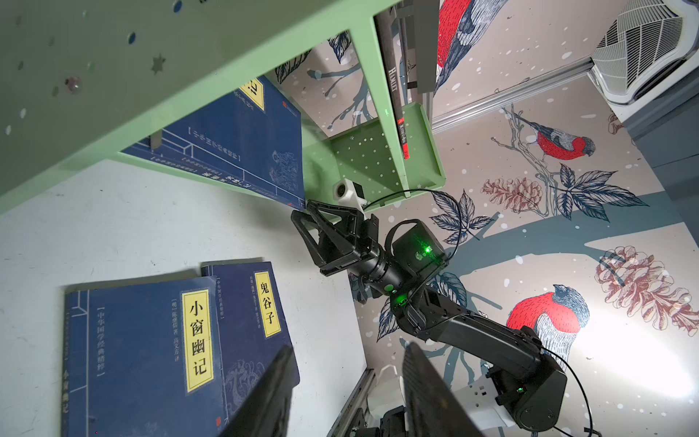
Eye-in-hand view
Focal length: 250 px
Input: Given the gripper's current pointing direction, how far ahead of the fingertips is the navy book seen at (142, 346)? Tell me briefly.
Output: Roughly 0.092 m.
Input: Which direction, left or right, aligns the end effector with the navy book seen at (142, 346)? Tell me briefly.
Output: My answer: left.
Input: Determine whether the yellow label seen at (195, 299) is positioned to the right of the gripper in the frame.
Output: nope
Input: How far into the scene is the yellow label seen at (195, 299), counting from the camera? Tell me briefly.
Output: Roughly 0.282 m from the viewpoint.
